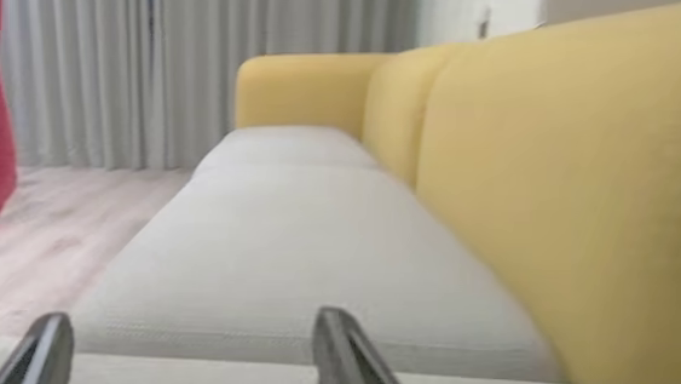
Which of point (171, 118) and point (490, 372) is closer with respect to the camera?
point (490, 372)

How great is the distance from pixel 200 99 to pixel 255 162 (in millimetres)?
2189

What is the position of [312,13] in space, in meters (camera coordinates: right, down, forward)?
(-0.181, -1.018, 3.695)

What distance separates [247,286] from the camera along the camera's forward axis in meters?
0.702

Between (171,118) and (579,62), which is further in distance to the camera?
(171,118)

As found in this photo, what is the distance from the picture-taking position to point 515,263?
89.5 centimetres

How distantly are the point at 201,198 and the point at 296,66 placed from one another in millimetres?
1777

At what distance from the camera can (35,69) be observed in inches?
141.77

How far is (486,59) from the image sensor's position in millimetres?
1249

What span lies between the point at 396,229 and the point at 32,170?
324.5 centimetres

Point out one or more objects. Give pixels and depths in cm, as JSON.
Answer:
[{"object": "floor", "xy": [87, 221], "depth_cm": 236.8}, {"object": "yellow backrest", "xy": [679, 185], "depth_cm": 60.9}]

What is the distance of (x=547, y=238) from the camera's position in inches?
32.19

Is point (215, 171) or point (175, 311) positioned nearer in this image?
point (175, 311)

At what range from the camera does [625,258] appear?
0.650 meters

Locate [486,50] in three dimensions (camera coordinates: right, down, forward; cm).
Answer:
(26.8, -26.6, 130.5)

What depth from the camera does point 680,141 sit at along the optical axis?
2.013 ft

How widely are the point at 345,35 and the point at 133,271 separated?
3.166 metres

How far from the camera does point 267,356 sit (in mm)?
636
